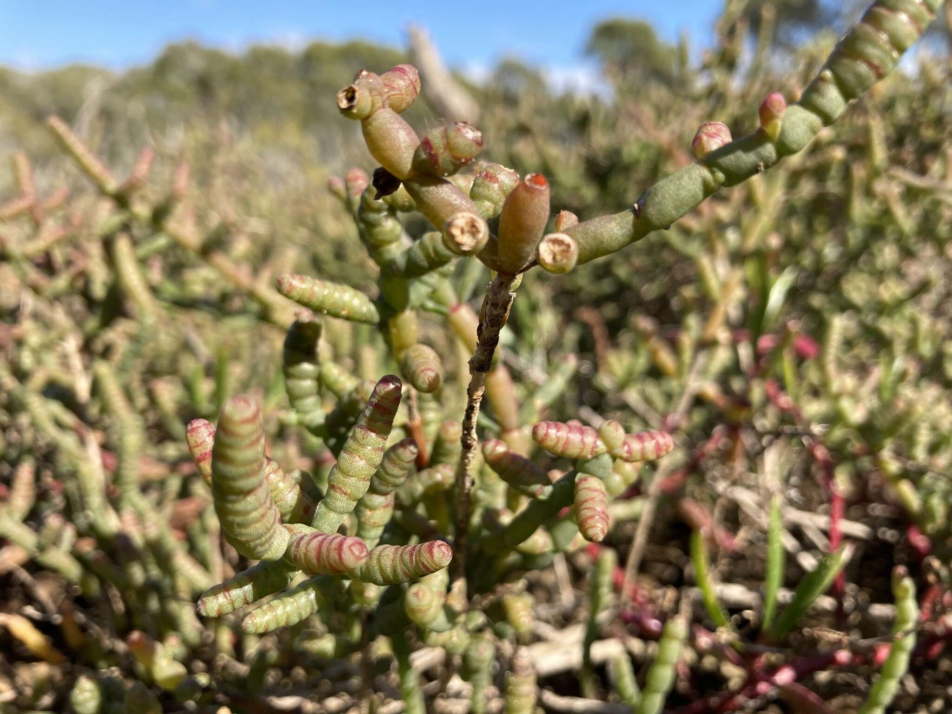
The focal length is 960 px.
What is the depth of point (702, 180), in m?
0.111
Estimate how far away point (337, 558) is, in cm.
11.0
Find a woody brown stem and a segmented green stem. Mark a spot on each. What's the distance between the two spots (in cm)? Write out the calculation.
Woody brown stem: at (473, 401), depth ≈ 12.8 cm
Segmented green stem: at (244, 484), depth ≈ 10.2 cm
Difference in the image plane ≈ 2.5 cm
Depth difference = 12.8 - 10.2 = 2.6 cm
Straight-line distance = sqrt(difference in the image plane^2 + depth difference^2) = sqrt(2.5^2 + 2.6^2) = 3.6 cm
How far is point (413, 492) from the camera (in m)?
0.157
